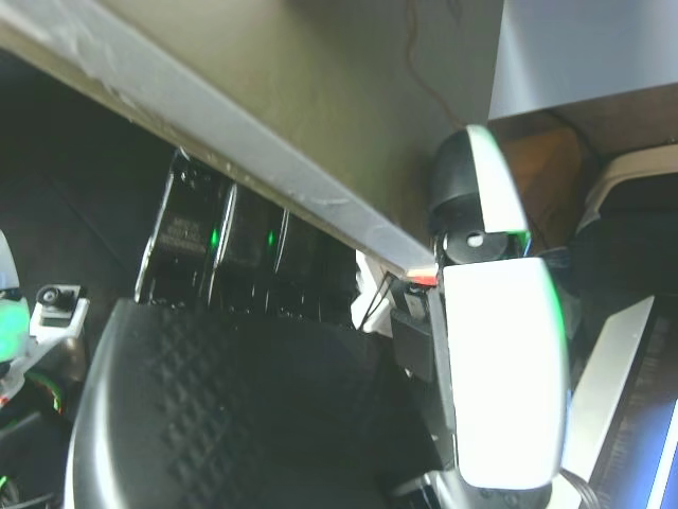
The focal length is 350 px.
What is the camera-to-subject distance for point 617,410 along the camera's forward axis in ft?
1.641

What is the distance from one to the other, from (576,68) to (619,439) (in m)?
0.476

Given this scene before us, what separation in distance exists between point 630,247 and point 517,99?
17.53 inches

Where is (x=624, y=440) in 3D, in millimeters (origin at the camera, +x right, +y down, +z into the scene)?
(373, 218, 462)

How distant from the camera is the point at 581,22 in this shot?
0.815 feet

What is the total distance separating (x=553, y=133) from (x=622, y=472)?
646 millimetres

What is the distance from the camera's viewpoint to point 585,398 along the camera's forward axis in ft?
1.977

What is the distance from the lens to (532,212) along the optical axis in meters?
0.627

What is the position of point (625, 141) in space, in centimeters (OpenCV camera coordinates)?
(53.5, -26.9, 66.3)

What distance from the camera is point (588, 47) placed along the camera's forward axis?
0.249m

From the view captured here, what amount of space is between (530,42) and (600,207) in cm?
45.4

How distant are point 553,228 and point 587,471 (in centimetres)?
41.6

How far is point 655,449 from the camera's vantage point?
0.432 m

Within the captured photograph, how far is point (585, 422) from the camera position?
21.63 inches

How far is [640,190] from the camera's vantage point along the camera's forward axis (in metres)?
0.572

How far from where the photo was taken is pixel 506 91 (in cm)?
30.4

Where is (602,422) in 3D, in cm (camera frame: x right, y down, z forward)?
(37.4, 21.1, 50.9)

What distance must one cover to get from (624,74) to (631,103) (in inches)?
20.37
